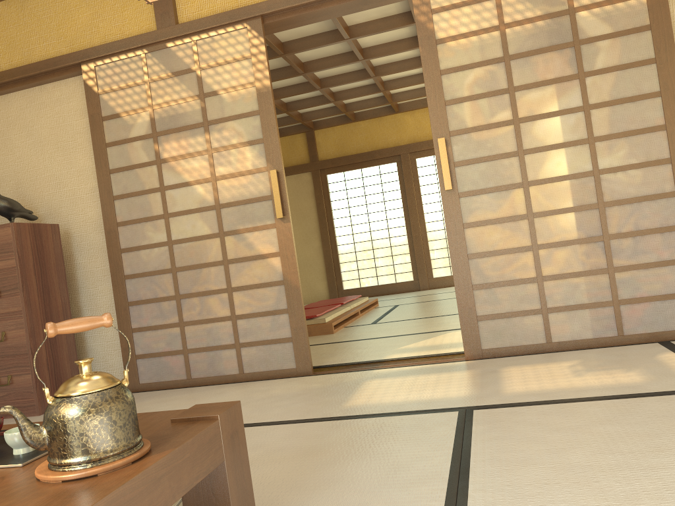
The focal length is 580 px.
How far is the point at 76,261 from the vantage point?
4145 millimetres

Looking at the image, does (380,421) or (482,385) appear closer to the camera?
(380,421)

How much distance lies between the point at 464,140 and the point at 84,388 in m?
2.71

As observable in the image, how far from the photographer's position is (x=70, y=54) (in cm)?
404

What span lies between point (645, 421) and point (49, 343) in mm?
3359

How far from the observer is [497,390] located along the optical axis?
260 cm

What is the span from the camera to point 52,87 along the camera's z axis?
416 cm

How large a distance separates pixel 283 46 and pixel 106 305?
343cm

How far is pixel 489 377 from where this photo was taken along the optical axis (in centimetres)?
286

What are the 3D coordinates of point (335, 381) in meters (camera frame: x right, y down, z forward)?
(-0.01, 0.73, 3.31)

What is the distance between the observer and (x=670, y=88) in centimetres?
310

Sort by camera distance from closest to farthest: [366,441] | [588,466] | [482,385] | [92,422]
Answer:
[92,422] < [588,466] < [366,441] < [482,385]

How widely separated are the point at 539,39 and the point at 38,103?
11.2 ft

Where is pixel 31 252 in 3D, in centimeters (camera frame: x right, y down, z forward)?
(-193, 0, 368)

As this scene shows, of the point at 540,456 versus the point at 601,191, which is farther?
the point at 601,191

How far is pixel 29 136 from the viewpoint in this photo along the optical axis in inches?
166

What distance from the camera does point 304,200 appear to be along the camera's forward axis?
32.5 ft

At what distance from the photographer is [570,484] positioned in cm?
154

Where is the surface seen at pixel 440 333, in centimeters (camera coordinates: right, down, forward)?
(80, 62, 451)

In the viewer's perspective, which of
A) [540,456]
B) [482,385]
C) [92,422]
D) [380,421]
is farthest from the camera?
[482,385]

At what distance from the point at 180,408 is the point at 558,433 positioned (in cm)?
204

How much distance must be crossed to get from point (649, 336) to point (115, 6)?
3958 millimetres

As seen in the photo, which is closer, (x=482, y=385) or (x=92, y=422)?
(x=92, y=422)
